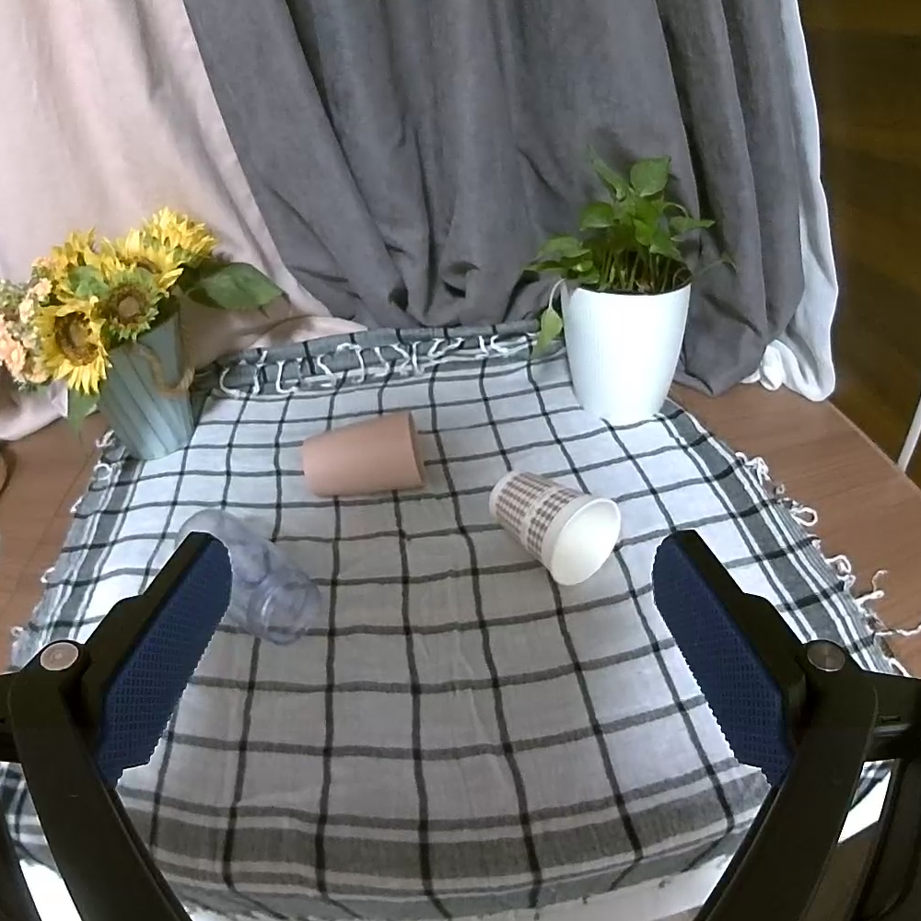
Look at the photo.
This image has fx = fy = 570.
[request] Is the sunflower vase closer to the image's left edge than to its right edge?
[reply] yes
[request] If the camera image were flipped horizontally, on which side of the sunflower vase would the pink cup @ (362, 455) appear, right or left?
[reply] left
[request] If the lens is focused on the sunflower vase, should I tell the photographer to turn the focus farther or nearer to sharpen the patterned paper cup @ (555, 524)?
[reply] nearer
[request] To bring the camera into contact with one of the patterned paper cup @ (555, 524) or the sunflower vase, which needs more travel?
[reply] the sunflower vase
